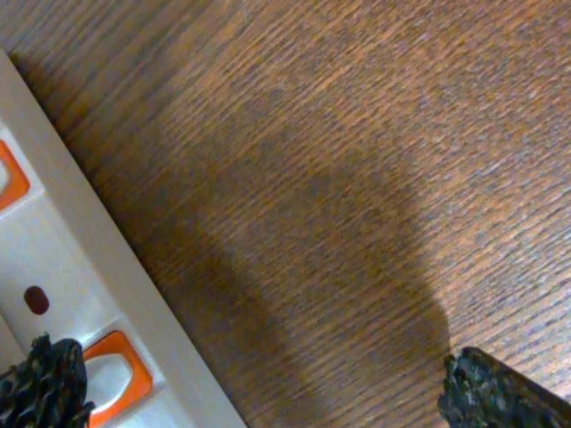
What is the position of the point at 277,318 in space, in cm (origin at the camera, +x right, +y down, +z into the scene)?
(-0.2, 2.6, 11.4)

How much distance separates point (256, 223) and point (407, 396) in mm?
54

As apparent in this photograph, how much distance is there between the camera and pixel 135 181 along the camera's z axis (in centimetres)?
12.1

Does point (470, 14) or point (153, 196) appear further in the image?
point (153, 196)

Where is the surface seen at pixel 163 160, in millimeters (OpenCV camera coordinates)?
(-32, -14, 119)

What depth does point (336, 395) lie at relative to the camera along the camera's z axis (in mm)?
112

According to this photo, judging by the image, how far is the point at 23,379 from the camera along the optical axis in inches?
2.94

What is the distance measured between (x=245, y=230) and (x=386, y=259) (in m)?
0.035

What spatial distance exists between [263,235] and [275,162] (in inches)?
0.72

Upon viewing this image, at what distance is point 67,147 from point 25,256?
0.037 meters

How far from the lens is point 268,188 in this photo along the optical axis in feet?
0.369

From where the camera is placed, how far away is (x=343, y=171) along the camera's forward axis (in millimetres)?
107

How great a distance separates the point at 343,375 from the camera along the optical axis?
0.111m

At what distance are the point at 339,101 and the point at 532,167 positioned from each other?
0.145 feet

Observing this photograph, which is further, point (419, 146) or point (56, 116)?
point (56, 116)

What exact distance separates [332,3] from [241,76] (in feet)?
0.090

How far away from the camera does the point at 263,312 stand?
0.115m

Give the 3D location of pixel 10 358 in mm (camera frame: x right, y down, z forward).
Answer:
(-55, 29, 90)

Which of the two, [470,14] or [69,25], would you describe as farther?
[69,25]

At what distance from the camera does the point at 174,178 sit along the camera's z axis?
11.8cm

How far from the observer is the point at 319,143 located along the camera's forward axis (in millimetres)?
108
